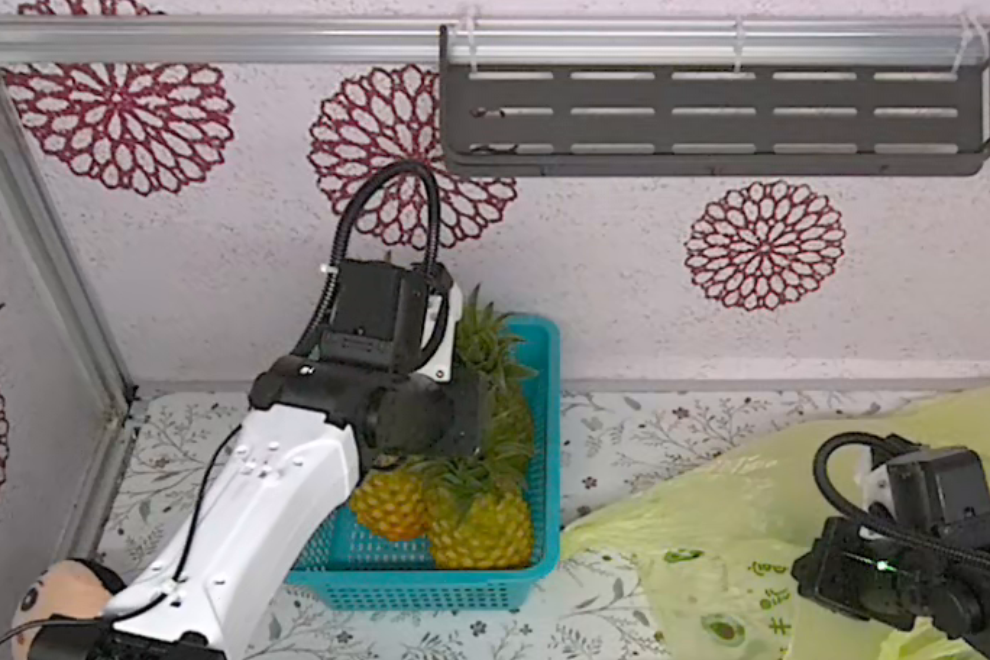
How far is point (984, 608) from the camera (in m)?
0.670
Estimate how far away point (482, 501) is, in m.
0.954
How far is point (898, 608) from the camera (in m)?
0.797
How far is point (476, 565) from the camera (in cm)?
99.5
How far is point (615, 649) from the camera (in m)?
1.023
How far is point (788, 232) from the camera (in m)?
1.138
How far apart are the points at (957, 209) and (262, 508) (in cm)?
83.0
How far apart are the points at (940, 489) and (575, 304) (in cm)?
58.8
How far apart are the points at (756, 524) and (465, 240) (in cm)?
43.2
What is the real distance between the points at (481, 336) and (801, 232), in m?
0.377
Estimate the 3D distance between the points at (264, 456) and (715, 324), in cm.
72.5
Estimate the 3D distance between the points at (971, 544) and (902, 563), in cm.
6.5
